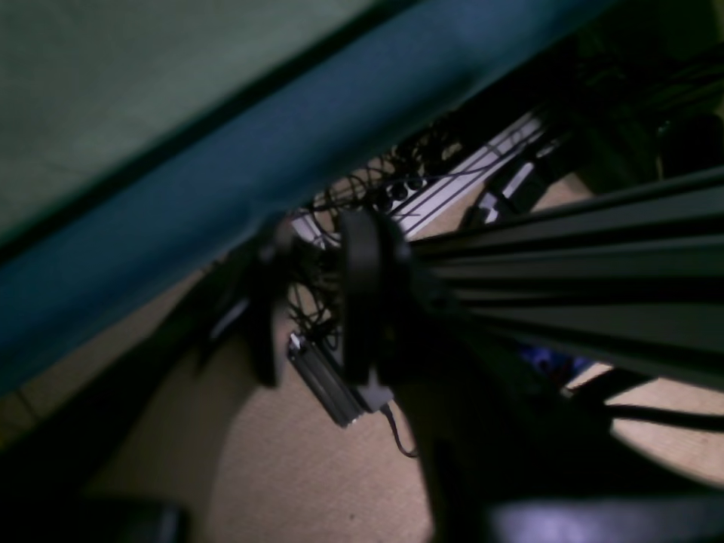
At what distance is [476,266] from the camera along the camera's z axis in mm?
230

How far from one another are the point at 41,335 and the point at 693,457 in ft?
4.683

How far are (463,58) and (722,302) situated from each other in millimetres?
124

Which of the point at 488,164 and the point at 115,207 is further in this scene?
the point at 488,164

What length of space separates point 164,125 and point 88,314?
2.98 inches

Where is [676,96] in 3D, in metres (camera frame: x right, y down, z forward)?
(0.752, -0.421, 1.040)

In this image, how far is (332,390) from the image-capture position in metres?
0.849

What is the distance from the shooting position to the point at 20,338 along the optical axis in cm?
13.6

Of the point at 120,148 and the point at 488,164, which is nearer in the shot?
the point at 120,148

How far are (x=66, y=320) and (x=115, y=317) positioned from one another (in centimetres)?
1.8

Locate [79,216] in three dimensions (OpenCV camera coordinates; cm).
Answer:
(-10.2, -2.0, 14.0)

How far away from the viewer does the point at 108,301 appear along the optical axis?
0.479 ft

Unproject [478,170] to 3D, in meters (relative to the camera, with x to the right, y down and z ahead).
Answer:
(0.259, -0.229, 0.950)

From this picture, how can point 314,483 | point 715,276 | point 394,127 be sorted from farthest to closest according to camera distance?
point 314,483 > point 394,127 > point 715,276

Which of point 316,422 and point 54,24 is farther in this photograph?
point 316,422

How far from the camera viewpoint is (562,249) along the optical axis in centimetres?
18.2

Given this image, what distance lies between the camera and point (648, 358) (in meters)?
0.163

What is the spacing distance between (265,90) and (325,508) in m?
0.925

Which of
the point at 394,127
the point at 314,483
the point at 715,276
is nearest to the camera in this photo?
the point at 715,276

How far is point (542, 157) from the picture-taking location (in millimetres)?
995

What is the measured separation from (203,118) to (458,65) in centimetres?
10.4

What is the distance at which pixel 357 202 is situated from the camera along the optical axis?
0.887m

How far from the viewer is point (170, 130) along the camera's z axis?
0.480 feet
